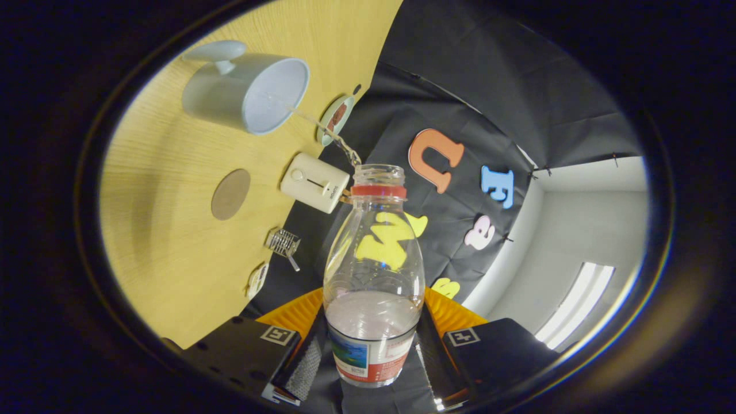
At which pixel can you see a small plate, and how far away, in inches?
336,119, 20.0 inches
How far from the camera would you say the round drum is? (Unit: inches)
I'd need a view that shows the round drum, and this one doesn't.
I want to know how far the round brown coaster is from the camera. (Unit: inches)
9.2 inches
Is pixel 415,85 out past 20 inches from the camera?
yes
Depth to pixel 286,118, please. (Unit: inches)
5.6 inches
